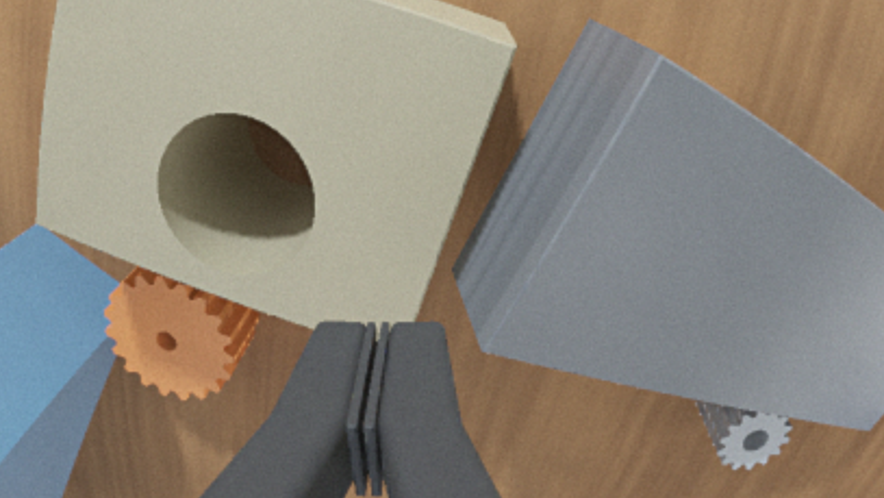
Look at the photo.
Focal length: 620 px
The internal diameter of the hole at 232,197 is 0.031 m.
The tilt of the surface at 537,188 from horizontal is 74°.
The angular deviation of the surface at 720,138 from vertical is 74°.
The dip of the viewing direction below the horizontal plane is 65°.
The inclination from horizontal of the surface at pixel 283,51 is 0°.
